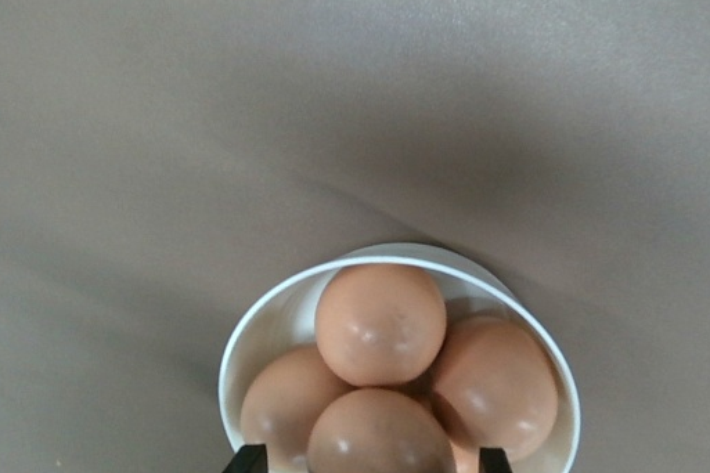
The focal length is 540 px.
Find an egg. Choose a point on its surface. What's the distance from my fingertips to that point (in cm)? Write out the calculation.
Where the fingertips would meet: at (376, 472), depth ≈ 16.4 cm
Egg: at (378, 310), depth ≈ 15.3 cm
Ahead = object depth - fingertip depth = 15.3 - 16.4 = -1.1 cm
Right of the fingertips ≈ 0.1 cm
Down from the fingertips ≈ -5.0 cm
Total distance = √(ahead² + right² + down²) = √((-1.1)² + 0.1² + (-5.0)²) = 5.1 cm
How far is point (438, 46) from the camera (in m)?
0.169
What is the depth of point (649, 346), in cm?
20.3
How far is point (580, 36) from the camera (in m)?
0.163
